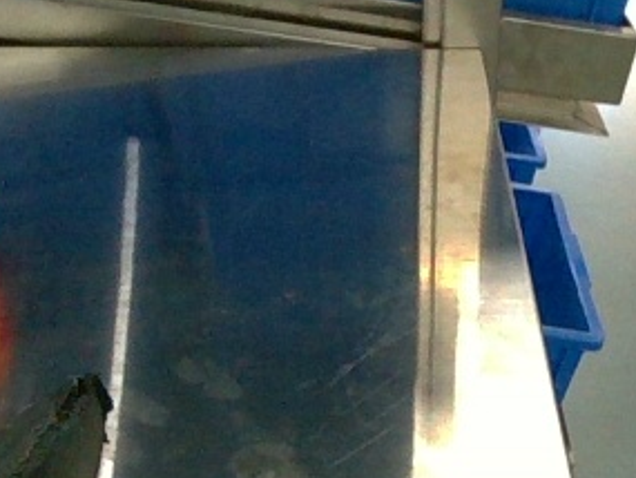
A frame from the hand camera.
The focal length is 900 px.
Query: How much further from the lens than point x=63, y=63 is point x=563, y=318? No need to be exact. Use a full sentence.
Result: Behind point x=63, y=63, at a greater camera distance, sits point x=563, y=318, by 41 centimeters.
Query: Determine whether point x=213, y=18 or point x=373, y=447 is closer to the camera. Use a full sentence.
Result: In the depth comparison of point x=213, y=18 and point x=373, y=447, the closer one is point x=373, y=447.
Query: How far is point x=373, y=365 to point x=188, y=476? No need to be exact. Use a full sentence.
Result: Between point x=373, y=365 and point x=188, y=476, the distance is 10 centimeters.
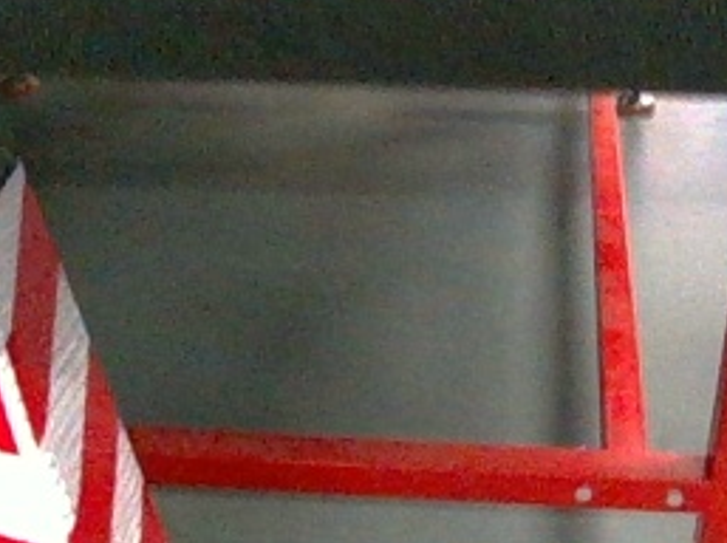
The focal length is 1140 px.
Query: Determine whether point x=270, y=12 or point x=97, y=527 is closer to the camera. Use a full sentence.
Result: In the depth comparison of point x=270, y=12 and point x=97, y=527, the closer one is point x=270, y=12.
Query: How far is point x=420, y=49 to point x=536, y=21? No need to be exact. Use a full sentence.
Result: Between point x=420, y=49 and point x=536, y=21, the distance is 2 centimeters.
